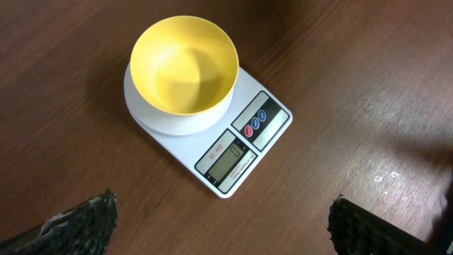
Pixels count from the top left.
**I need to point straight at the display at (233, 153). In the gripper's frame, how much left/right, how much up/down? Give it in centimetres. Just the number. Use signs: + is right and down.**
[1.0, 9.3]

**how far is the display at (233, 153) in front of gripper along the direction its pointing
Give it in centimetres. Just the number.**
18.9

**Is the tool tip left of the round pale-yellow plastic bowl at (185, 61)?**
no

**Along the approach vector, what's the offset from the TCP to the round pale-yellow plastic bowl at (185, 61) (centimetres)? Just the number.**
23.7

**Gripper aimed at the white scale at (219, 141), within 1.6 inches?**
no

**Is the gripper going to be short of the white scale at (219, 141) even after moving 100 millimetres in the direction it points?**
yes

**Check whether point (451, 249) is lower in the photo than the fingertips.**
yes

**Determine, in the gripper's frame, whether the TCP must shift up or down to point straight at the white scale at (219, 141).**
down

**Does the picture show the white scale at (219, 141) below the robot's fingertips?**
no

